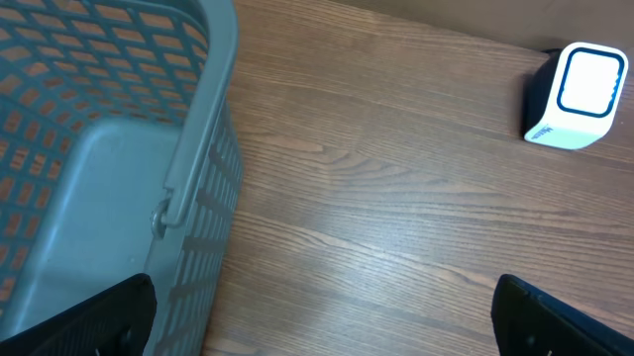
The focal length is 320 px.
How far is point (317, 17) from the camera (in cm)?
53.3
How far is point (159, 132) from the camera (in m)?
0.46
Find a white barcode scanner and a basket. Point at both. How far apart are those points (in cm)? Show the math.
White barcode scanner: pixel (576, 88), depth ~ 42.5 cm
Basket: pixel (122, 161), depth ~ 45.6 cm
Gap in the image plane ~ 63.1 cm
Depth gap = 45.6 - 42.5 = 3.1 cm
Straight-line distance = sqrt(gap in the image plane**2 + depth gap**2) = sqrt(63.1**2 + 3.1**2) = 63.2 cm
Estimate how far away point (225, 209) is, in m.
0.35
